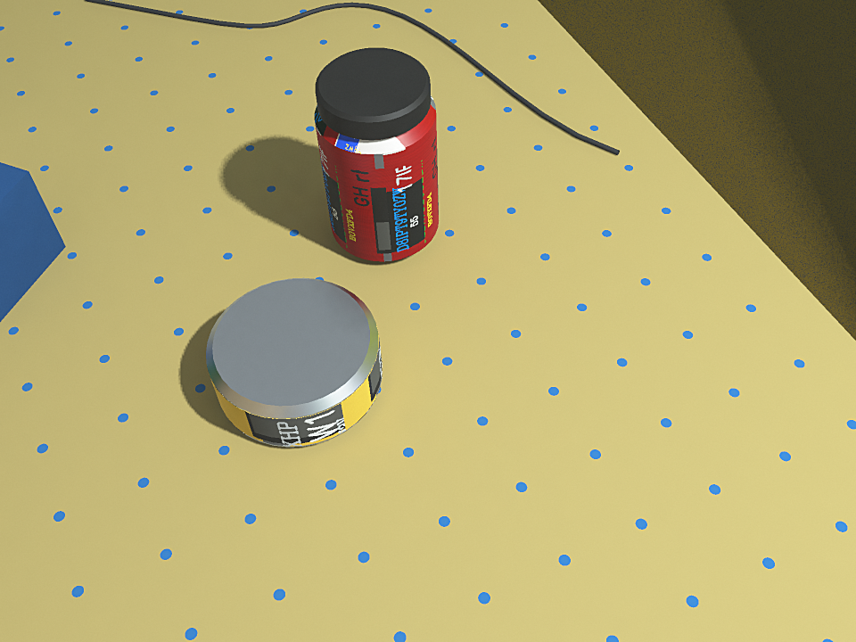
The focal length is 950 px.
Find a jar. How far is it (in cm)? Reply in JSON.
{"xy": [378, 152], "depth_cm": 46.6}
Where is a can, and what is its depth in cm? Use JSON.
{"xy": [295, 361], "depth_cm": 45.4}
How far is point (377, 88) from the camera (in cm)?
46.5
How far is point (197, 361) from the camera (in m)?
0.499
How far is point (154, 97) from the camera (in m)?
0.632
